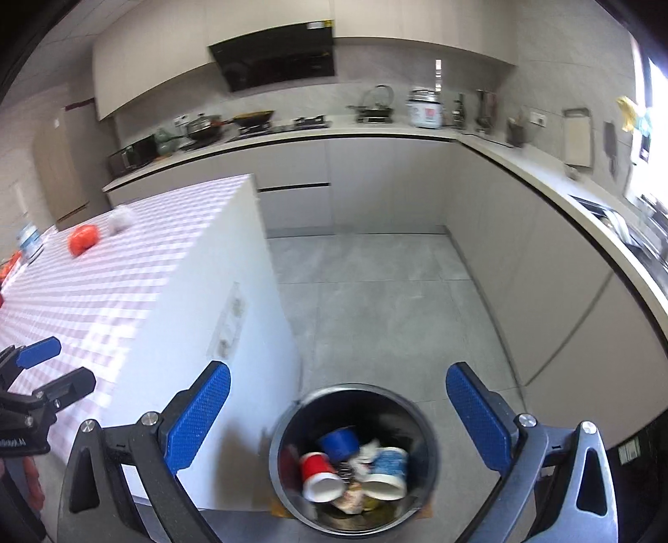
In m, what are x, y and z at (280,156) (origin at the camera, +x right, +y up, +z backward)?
(-0.354, 0.768, -1.576)

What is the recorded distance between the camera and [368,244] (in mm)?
1871

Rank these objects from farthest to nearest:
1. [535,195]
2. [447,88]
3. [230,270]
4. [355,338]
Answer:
[447,88] → [355,338] → [535,195] → [230,270]

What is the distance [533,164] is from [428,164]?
747mm

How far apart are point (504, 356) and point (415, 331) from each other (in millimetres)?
507

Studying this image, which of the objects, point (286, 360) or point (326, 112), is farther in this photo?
point (326, 112)

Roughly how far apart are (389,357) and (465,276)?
2.649 ft

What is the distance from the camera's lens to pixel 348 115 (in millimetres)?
1863

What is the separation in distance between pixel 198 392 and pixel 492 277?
1.434 m

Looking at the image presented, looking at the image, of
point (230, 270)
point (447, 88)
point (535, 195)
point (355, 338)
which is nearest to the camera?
point (230, 270)

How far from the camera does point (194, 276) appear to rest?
355mm

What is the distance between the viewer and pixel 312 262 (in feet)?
5.718

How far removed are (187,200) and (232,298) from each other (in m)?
0.262

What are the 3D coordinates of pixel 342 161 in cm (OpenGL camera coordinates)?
(5.3, 72.8, -159.5)

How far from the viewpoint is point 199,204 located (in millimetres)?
484

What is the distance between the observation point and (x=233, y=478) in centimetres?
36.3

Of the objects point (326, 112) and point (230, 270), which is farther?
point (326, 112)

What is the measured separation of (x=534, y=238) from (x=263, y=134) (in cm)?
168.9

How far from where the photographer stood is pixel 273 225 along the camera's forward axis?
6.380ft

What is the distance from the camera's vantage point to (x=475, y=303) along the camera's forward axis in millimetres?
1353

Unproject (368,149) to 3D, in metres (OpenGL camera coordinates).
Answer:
(0.216, 0.793, -1.532)

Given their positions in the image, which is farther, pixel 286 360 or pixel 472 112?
pixel 472 112

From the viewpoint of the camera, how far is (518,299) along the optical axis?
0.950 metres
